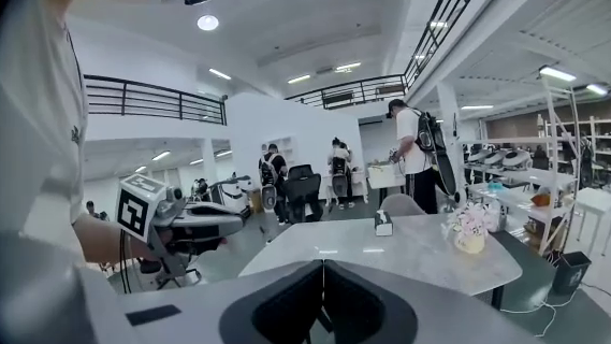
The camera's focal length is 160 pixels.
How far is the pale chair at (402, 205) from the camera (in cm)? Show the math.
True size ≈ 30.2 cm
Endpoints: (381, 205), (417, 205)
Size in pixels = 417 − 381 = 36 px
Distance from the camera = focal length × true size ÷ size in pixels = 160 × 30.2 ÷ 36 = 134.2 cm
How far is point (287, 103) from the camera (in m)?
3.933
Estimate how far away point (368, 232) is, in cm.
89.3
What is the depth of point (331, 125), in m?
3.883
